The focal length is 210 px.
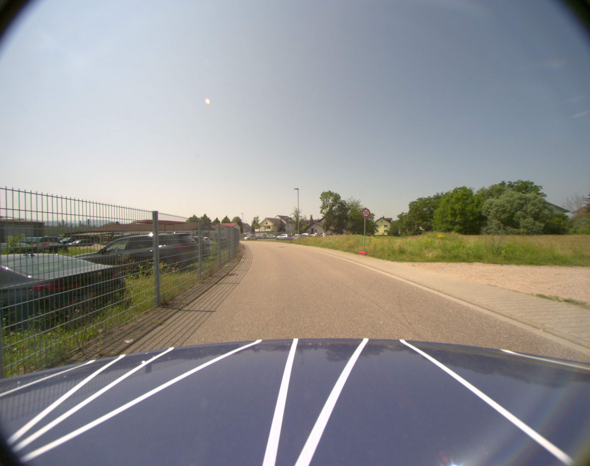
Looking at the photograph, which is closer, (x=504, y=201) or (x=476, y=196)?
(x=504, y=201)

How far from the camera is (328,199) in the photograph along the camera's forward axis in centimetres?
6804

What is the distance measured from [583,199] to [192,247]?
244ft

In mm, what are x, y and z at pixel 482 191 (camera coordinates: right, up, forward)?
(42828, 10040, 47627)

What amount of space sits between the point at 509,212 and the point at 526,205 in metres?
3.45

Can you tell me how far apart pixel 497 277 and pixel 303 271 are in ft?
21.9

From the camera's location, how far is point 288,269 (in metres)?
9.65

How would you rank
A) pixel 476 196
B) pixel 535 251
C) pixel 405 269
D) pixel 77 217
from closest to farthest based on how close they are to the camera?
1. pixel 77 217
2. pixel 405 269
3. pixel 535 251
4. pixel 476 196

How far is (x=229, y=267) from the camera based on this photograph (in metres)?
10.9

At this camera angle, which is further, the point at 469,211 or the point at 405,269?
the point at 469,211

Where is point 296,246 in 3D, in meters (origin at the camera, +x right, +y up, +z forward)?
(0.08, -1.35, 25.27)

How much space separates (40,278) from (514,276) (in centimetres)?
1117

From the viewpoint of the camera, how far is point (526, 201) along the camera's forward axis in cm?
3796

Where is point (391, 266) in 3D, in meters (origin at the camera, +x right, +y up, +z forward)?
(4.19, -1.39, 9.15)

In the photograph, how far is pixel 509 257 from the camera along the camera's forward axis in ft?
31.6

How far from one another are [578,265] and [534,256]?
1.83 meters

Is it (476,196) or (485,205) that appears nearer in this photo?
(485,205)

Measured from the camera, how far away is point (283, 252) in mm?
18358

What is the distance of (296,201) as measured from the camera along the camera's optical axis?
94.8ft

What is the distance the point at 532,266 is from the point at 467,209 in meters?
42.7

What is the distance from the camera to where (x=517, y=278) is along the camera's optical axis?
666cm

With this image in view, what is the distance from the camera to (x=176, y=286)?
5739 millimetres

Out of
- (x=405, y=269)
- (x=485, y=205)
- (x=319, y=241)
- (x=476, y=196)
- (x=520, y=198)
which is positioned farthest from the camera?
(x=476, y=196)
